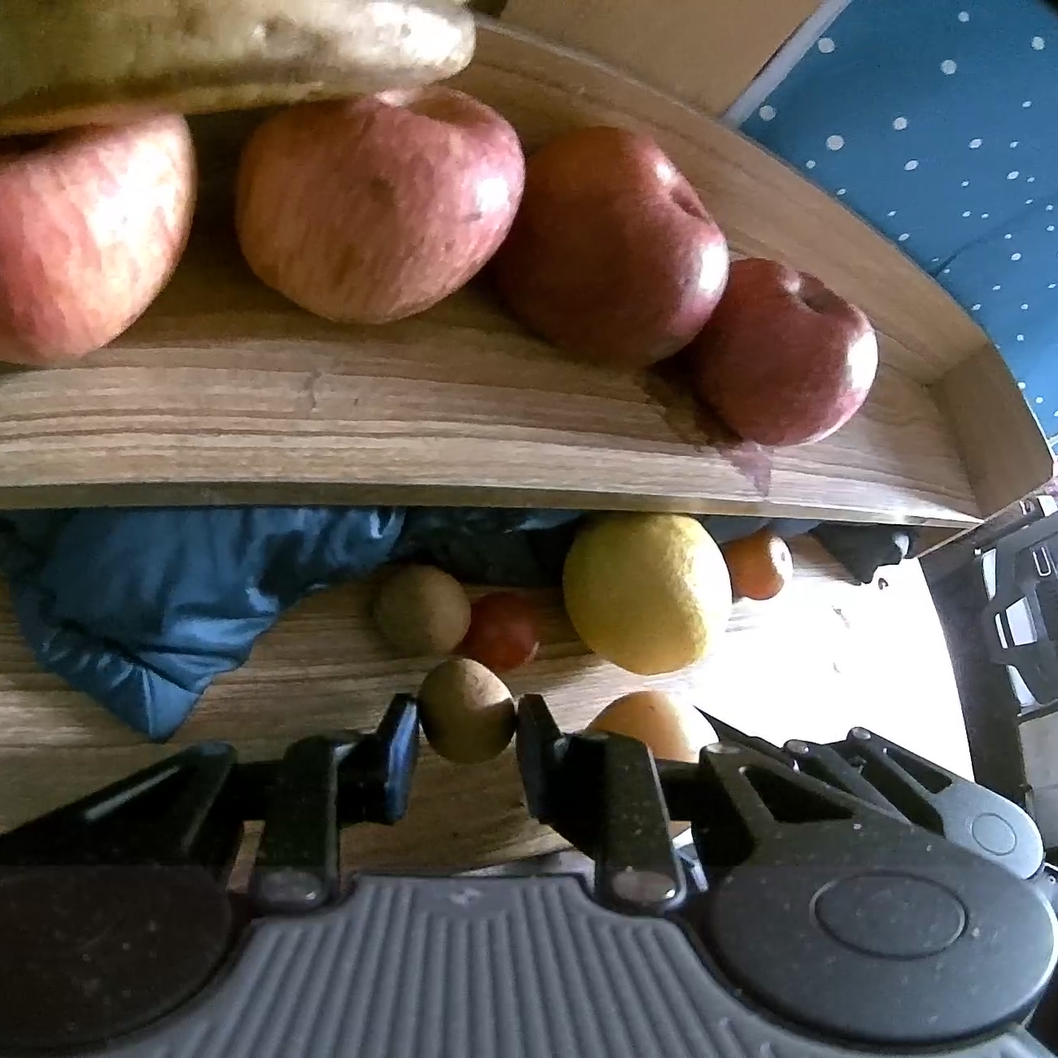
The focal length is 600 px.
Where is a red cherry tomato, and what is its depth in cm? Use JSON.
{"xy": [504, 633], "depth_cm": 18.4}
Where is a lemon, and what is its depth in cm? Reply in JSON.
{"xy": [649, 592], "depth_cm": 18.0}
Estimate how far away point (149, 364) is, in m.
0.116
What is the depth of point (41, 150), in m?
0.063
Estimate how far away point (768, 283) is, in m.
0.154
